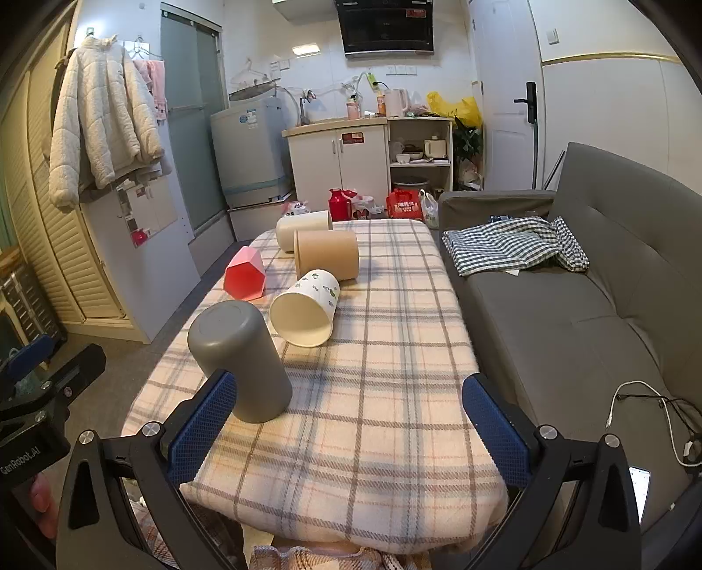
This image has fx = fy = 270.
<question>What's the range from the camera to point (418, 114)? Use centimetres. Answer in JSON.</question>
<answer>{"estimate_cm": 165.1}</answer>
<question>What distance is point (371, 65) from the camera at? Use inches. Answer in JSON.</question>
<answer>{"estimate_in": 65.0}</answer>
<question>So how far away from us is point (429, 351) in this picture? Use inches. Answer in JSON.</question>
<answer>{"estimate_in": 11.2}</answer>
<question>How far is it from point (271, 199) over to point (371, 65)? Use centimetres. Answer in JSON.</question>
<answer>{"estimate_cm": 143.8}</answer>
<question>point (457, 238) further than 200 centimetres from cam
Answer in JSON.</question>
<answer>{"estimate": false}</answer>
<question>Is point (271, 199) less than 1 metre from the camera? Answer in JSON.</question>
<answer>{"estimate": false}</answer>
